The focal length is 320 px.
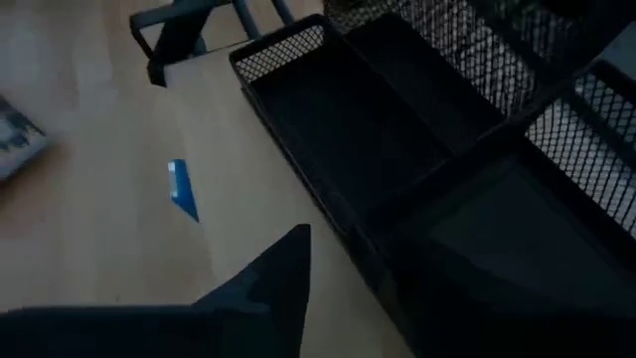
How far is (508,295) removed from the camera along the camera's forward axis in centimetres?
6.0

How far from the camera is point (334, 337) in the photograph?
0.417 feet

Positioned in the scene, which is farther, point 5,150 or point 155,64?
point 5,150

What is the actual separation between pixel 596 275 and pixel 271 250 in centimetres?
13.3

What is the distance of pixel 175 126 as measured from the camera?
14.32 inches

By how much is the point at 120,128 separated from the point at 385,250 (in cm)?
36.7

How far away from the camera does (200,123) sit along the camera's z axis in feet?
0.57

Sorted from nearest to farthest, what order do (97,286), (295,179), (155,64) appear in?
(295,179) < (155,64) < (97,286)

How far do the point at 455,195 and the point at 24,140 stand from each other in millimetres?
421

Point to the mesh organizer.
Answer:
[397,119]

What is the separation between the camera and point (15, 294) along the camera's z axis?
0.29 m

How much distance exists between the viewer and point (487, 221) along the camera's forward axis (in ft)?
0.46

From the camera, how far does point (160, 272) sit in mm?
292

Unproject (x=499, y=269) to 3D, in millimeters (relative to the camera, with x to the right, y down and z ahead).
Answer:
(71, 36, 128)

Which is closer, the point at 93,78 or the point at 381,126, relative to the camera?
the point at 381,126

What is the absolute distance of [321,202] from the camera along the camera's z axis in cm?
14.0

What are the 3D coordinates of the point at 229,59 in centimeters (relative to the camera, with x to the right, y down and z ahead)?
(-5.1, -6.7, 17.6)

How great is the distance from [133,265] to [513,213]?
1.014ft
